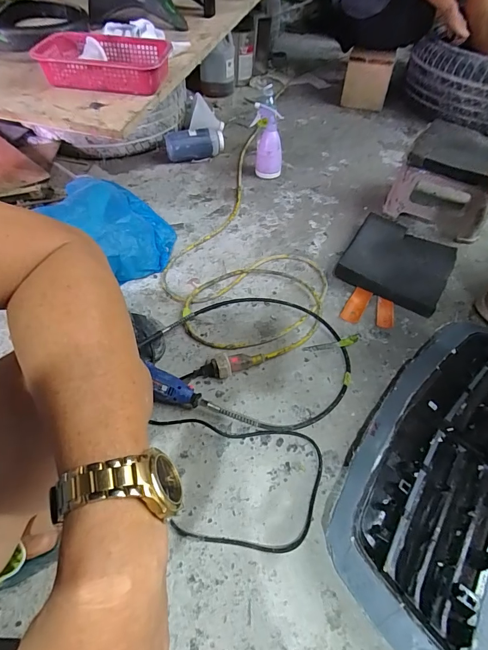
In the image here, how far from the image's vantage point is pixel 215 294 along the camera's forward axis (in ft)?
2.909

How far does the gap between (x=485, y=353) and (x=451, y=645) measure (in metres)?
0.509

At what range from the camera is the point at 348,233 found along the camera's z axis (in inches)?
40.36

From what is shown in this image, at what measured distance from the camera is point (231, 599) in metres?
0.527

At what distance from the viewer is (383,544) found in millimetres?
538

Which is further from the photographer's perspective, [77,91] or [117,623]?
[77,91]

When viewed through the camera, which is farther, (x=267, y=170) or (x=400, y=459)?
(x=267, y=170)

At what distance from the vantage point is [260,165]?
47.31 inches

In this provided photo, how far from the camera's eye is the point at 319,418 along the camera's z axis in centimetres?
70.1

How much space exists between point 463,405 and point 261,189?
2.715ft

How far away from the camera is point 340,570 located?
1.689 feet

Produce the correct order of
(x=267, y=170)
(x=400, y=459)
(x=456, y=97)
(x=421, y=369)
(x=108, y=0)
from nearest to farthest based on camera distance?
(x=400, y=459) → (x=421, y=369) → (x=108, y=0) → (x=267, y=170) → (x=456, y=97)

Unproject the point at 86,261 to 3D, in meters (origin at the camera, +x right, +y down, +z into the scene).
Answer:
(-0.112, -0.045, 0.264)

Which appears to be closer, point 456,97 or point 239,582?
point 239,582

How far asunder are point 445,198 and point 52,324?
4.152ft

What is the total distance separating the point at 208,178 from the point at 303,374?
76.0cm

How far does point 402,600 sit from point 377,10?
1.805 m

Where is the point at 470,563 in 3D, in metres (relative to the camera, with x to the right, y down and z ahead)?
(0.325, 0.343, 0.536)

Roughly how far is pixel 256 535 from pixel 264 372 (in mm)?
295

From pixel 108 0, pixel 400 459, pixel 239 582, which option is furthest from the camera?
pixel 108 0

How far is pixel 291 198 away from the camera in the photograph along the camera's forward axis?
1149mm

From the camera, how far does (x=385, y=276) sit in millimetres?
889

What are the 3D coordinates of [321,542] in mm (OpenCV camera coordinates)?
(119, 336, 576)
